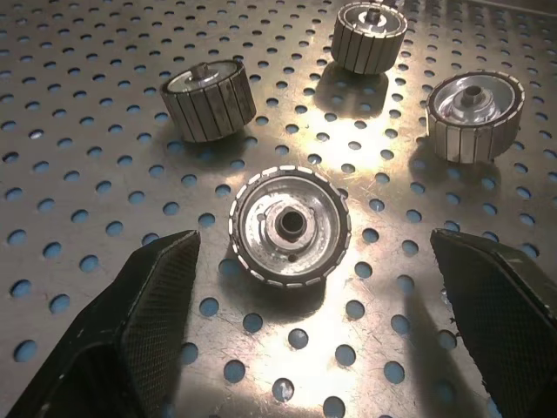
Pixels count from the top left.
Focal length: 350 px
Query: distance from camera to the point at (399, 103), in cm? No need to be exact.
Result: The depth is 18 cm.
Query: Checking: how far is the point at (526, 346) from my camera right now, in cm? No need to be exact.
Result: The point at (526, 346) sits about 6 cm away.
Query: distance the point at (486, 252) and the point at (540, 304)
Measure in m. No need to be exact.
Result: About 0.02 m.
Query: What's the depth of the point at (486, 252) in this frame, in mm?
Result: Depth: 78 mm.
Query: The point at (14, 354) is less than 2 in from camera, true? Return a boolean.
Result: False
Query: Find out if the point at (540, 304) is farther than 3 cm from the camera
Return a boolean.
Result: True
